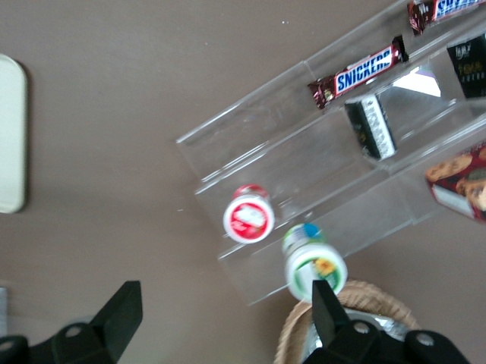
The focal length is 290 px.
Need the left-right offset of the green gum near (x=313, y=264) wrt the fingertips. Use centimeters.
That's 7.3 centimeters to the right.
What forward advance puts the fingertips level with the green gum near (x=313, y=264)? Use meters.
I'd say 0.116 meters.
